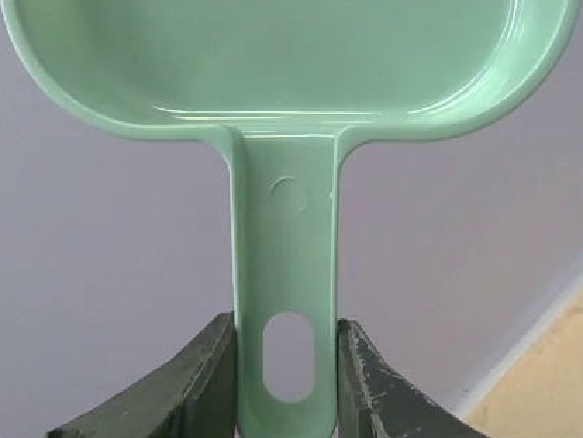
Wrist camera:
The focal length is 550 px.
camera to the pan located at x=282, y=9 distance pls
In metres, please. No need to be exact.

0.15 m from the camera.

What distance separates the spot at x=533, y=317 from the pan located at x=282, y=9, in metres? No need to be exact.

Close to 0.70 m.

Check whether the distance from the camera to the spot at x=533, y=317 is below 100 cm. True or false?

True

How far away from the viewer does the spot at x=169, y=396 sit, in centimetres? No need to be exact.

Around 9 cm.

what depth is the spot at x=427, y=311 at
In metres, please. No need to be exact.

Estimated at 0.69 m.

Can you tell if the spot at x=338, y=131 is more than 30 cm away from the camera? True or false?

False

